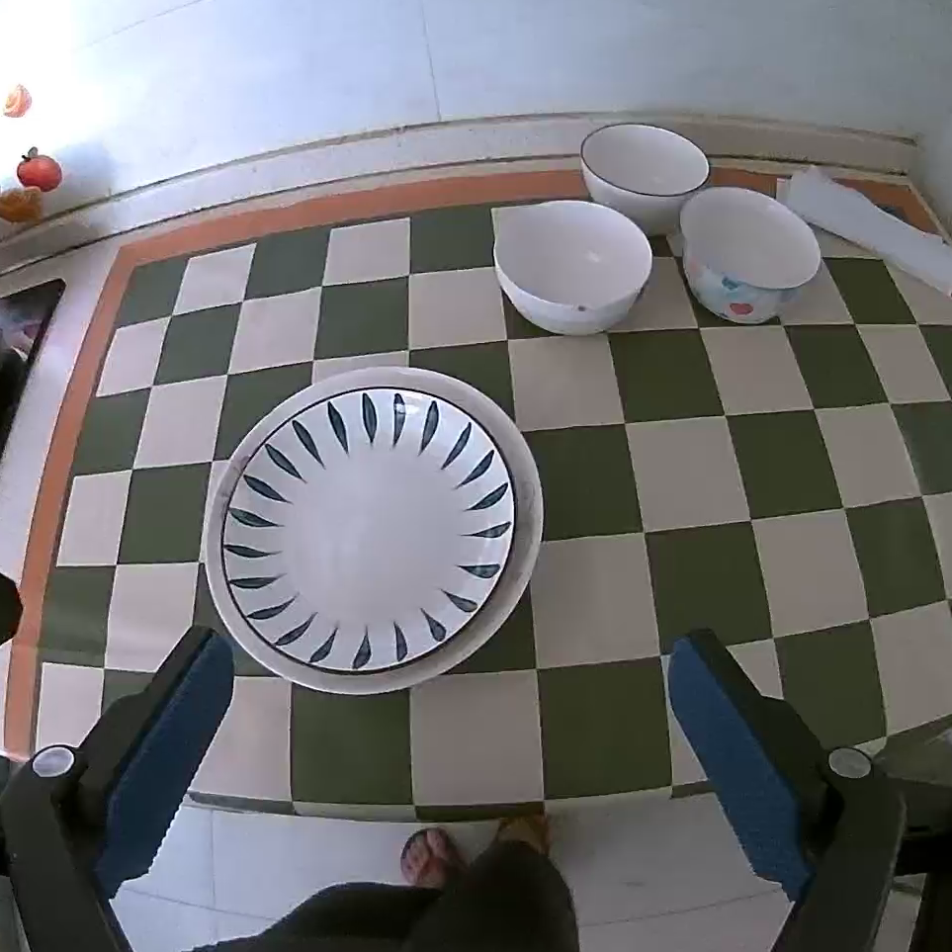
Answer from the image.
Side to side, the width of the larger white plate seen at (373, 517) is about 203 millimeters.
Depth comparison of the plain white bowl seen at (570, 259) and the larger white plate seen at (373, 517): the farther is the plain white bowl.
